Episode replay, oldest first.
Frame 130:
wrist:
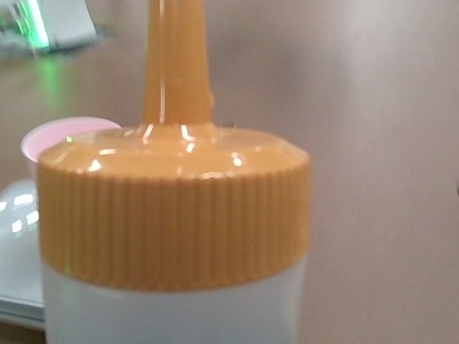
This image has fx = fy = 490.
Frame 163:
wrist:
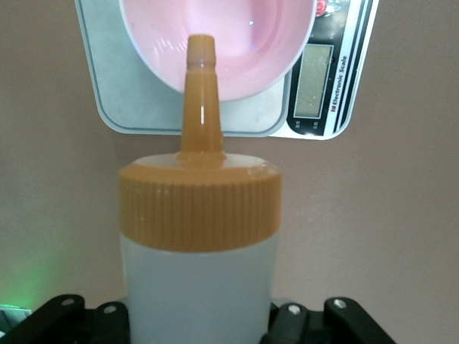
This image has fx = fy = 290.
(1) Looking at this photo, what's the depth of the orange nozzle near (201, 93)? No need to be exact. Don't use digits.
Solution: five inches
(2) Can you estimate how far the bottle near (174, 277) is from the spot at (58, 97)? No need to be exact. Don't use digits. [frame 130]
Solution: twenty-seven inches
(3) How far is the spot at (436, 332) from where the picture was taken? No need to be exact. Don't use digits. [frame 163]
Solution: fifteen inches
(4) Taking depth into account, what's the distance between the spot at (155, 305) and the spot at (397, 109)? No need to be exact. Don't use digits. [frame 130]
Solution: twenty-six inches
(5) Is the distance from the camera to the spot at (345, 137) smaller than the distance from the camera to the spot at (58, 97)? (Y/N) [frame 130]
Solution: Y
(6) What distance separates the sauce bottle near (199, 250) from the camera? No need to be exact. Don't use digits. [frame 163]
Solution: three inches
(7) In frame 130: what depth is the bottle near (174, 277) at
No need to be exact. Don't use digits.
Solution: three inches
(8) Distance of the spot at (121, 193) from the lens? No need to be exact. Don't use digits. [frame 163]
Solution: three inches
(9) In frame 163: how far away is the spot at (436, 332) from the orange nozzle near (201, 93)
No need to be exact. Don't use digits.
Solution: eighteen inches
